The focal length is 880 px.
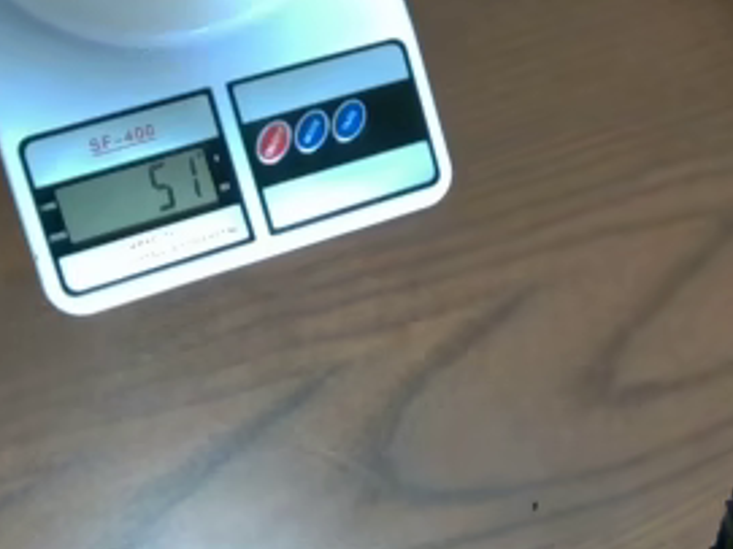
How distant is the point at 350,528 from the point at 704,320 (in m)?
0.17

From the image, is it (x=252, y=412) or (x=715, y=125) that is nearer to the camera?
(x=252, y=412)

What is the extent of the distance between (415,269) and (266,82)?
0.09 m

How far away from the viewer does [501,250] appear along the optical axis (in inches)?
13.80

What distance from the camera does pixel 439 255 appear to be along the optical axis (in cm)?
34.3

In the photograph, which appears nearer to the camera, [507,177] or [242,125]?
[242,125]

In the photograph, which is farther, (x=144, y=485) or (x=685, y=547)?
(x=685, y=547)

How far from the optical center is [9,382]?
297mm

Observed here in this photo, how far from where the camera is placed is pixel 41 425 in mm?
298

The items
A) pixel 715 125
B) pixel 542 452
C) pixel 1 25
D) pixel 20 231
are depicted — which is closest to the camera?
pixel 1 25

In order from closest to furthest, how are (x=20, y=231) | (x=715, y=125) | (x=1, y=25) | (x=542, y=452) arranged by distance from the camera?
(x=1, y=25), (x=20, y=231), (x=542, y=452), (x=715, y=125)

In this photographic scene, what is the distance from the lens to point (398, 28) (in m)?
0.32

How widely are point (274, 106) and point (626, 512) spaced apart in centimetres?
21.0

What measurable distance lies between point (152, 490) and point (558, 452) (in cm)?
15.6

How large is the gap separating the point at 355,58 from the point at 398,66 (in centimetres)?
1.7

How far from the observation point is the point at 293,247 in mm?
319

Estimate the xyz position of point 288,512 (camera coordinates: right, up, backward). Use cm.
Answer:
(-2.9, -8.6, -32.0)

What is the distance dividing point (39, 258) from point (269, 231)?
0.08 m

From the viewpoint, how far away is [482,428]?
0.34m

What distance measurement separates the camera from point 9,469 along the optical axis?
29.5cm

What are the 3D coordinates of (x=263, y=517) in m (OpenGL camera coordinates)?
(-0.038, -0.088, -0.318)

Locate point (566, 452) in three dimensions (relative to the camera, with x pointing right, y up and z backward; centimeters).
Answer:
(7.7, -7.0, -35.2)

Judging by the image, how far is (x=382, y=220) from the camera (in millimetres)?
325
